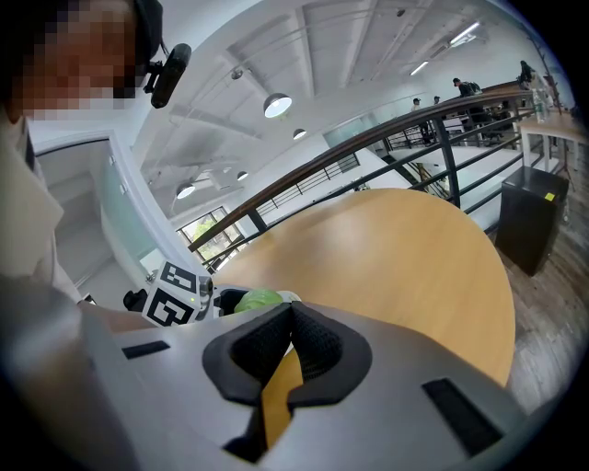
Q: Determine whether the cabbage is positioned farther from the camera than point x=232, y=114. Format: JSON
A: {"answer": false}
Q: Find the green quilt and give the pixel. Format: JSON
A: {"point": null}
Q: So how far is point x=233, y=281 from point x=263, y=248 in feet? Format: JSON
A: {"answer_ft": 0.7}
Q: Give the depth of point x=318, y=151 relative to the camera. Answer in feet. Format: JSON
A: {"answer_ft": 18.2}
